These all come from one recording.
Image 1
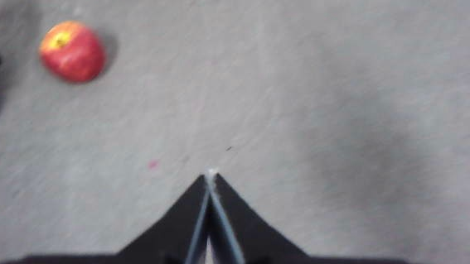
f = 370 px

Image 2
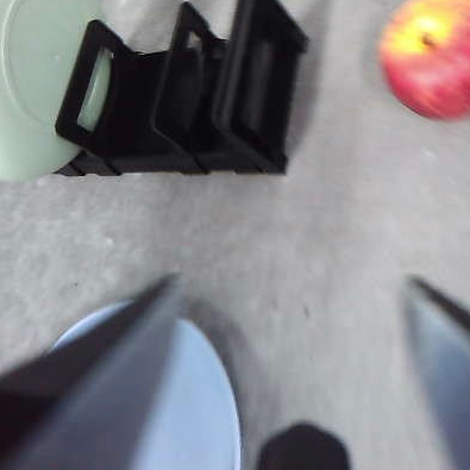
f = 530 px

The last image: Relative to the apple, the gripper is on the left.
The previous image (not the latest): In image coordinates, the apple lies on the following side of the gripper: left.
